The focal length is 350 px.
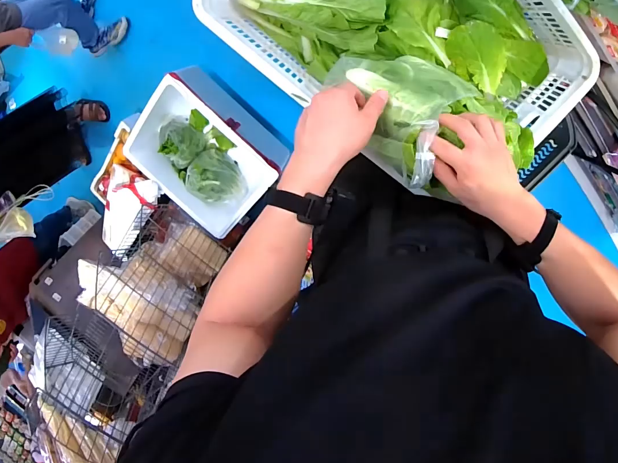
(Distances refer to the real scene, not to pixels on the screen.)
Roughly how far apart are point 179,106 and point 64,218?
1.198 meters

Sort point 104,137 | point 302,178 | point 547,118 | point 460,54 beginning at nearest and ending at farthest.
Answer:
point 302,178 < point 547,118 < point 460,54 < point 104,137

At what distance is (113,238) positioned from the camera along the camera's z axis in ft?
4.796

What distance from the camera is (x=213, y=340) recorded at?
0.357 meters

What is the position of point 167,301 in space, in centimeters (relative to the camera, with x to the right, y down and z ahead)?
(-46.7, 24.1, 108.0)

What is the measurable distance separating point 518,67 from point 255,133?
2.954 feet

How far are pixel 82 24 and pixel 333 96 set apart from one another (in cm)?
146.6

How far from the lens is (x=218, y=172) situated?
54.85 inches

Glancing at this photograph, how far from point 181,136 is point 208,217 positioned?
338mm

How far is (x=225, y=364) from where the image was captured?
31.5 cm

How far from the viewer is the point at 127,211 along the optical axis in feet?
4.505

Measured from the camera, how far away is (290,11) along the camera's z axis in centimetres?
54.0

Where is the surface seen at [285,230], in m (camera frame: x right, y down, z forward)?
(-0.027, -0.001, 0.406)

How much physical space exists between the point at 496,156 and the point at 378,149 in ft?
0.545

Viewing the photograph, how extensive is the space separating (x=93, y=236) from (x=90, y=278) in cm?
69.3

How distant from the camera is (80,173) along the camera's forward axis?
1.746 m

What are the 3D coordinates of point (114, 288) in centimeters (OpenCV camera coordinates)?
(-61.7, 20.0, 98.6)

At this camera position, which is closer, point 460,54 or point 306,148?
point 306,148

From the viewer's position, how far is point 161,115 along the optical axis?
1288 mm

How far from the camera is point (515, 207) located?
0.398 m

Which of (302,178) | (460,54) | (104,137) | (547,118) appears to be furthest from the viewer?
(104,137)

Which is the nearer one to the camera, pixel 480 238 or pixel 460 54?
pixel 480 238

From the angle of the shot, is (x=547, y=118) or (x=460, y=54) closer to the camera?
(x=547, y=118)
